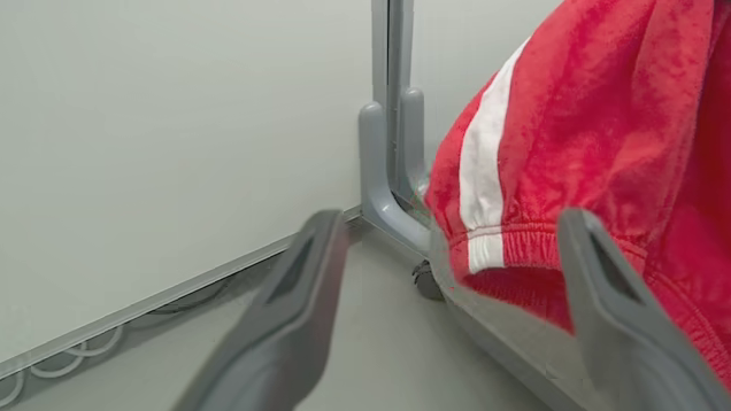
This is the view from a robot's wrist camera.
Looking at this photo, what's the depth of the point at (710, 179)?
approximately 200 mm
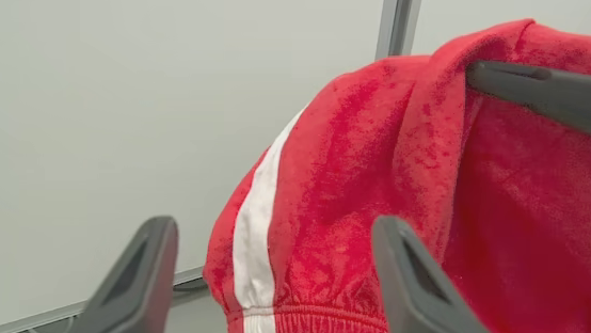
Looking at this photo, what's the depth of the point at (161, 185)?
approximately 686 mm
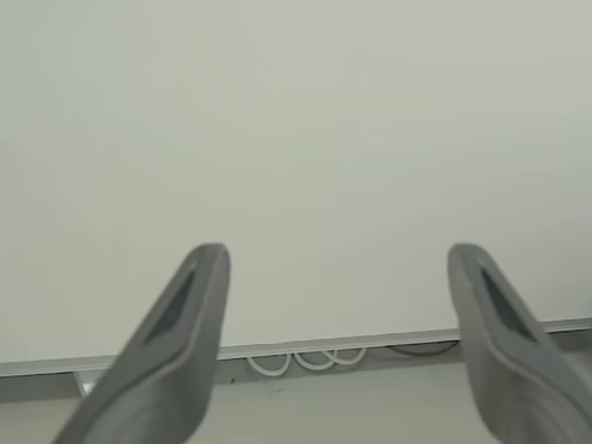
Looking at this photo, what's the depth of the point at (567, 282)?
approximately 790 mm
